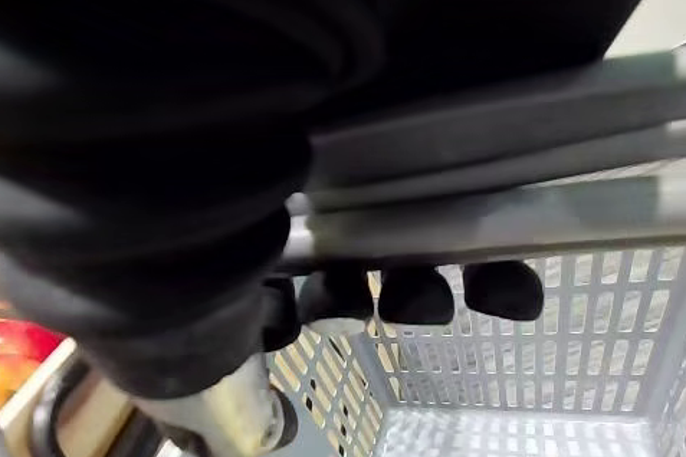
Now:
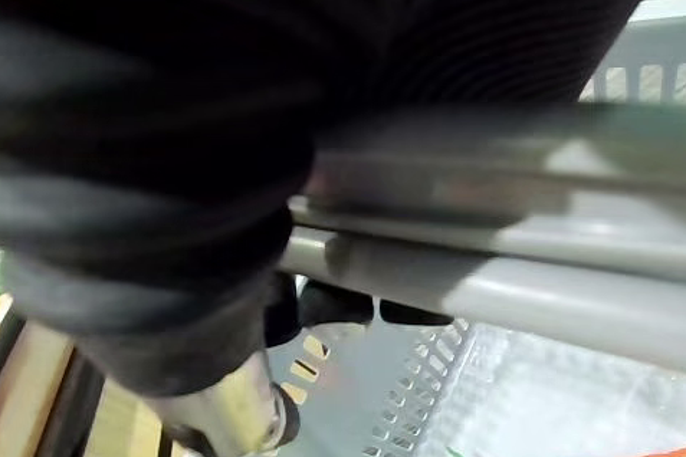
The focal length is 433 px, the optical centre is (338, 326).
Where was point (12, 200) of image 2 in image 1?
on the gripper
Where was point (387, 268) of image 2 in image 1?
moved
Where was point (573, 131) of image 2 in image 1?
moved
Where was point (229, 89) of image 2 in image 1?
on the gripper
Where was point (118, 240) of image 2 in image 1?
on the gripper
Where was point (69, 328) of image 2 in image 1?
on the gripper
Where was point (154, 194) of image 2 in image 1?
on the gripper
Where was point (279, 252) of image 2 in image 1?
on the gripper
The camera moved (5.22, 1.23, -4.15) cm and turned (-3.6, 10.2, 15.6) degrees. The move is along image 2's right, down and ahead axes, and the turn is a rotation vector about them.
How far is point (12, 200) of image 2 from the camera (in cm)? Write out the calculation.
In image 1: it moves with the camera, so can't triangulate
Estimated depth ~ 4.6 cm
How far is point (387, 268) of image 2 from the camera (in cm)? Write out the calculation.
In image 1: it moved, so can't triangulate
Estimated depth ~ 7.5 cm
